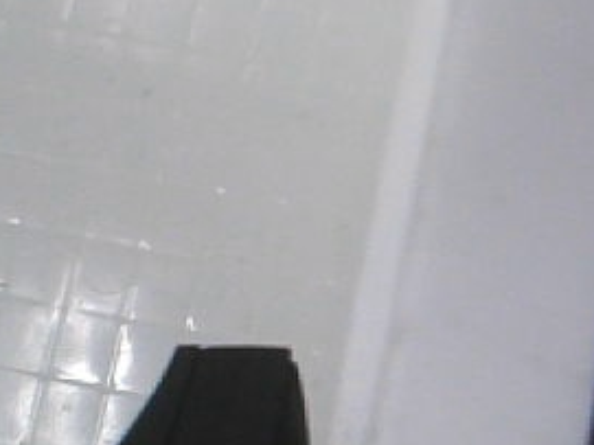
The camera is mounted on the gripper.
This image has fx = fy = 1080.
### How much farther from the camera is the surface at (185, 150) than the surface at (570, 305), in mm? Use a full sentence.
Along the optical axis, the surface at (185, 150) is offset behind the surface at (570, 305) by 212 mm.

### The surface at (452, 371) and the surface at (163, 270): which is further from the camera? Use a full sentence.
Depth comparison of the surface at (452, 371) and the surface at (163, 270): the farther is the surface at (163, 270).

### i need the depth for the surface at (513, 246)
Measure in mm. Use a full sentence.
The z-distance from the camera to the surface at (513, 246) is 95 mm.

